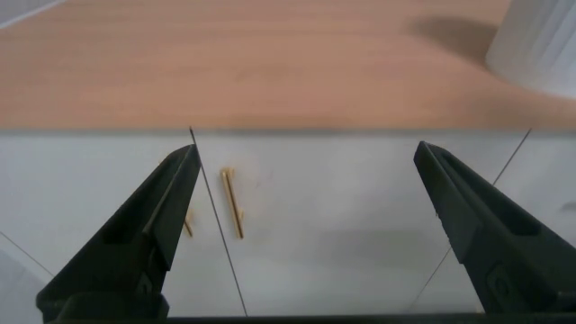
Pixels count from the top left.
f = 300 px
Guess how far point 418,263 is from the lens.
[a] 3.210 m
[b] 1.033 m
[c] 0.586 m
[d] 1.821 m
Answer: [c]
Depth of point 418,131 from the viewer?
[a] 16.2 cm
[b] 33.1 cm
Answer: [b]
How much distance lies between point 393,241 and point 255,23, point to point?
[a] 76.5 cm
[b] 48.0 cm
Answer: [b]
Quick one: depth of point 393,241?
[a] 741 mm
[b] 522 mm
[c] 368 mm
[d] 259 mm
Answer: [b]
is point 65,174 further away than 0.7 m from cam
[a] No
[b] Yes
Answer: [a]
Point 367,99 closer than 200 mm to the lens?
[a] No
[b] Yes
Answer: [a]
